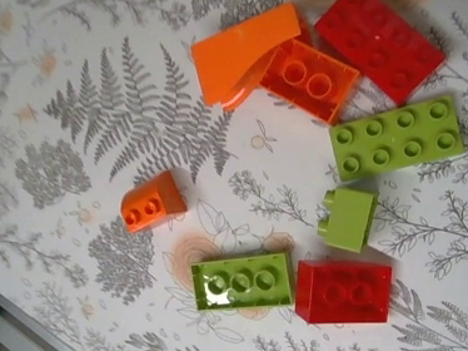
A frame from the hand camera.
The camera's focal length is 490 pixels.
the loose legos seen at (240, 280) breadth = 3.3 cm
